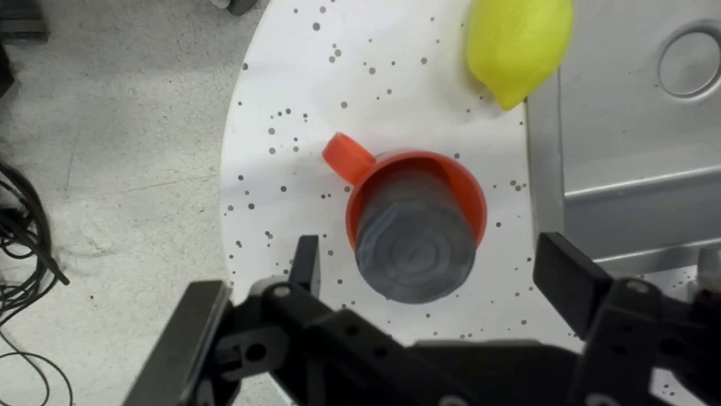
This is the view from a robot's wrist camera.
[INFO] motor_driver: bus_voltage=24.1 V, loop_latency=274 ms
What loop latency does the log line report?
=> 274 ms
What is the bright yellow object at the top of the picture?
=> A lemon
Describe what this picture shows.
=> A black robot gripper is above a white speckled surface with a grey cup resting in an orange mug, near a yellow lemon and a metal sink.
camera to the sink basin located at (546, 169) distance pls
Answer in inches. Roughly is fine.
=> 8 inches.
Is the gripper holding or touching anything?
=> No, its fingers are open and it doesn't appear to be holding anything.
